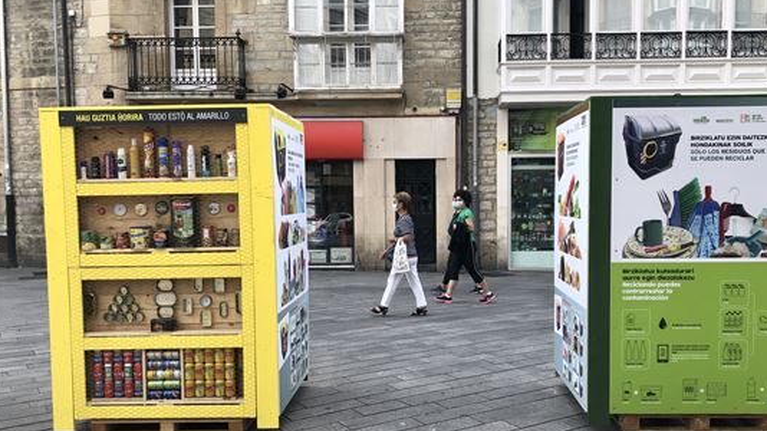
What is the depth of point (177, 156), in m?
5.215
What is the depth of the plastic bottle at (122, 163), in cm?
515.2
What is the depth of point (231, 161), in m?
5.090
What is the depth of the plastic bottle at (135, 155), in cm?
518.4
